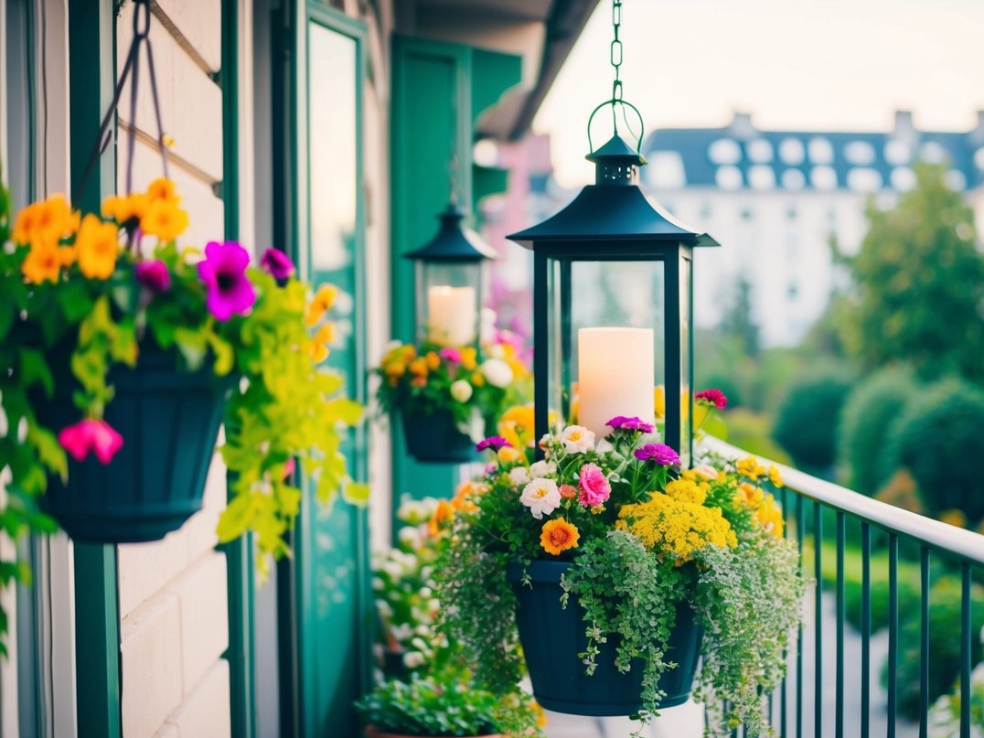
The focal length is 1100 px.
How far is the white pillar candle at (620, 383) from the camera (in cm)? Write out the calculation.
Opposite edges: (600, 327), (600, 439)
Real size ≈ 20.7 cm
Apparent size = 439 - 327 = 112 px
Depth = focal length · real size / apparent size = 1100 · 20.7 / 112 = 203.3 cm
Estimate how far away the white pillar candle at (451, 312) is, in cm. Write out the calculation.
Opposite edges: (451, 285), (452, 345)
Real size ≈ 19.9 cm
Apparent size = √((452 - 451)² + (345 - 285)²) = 60 px
Depth = focal length · real size / apparent size = 1100 · 19.9 / 60 = 364.8 cm
